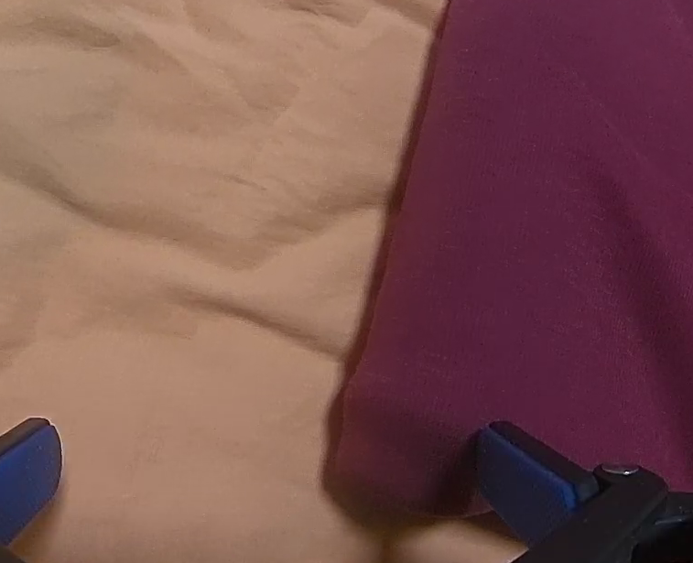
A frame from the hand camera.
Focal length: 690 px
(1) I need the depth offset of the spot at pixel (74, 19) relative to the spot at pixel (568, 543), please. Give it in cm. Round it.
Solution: 11
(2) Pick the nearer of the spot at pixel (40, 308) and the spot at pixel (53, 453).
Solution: spot at pixel (53, 453)
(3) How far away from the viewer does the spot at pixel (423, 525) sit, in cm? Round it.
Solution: 20
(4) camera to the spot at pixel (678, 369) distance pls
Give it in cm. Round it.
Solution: 20
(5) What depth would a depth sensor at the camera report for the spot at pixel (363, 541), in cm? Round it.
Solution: 20
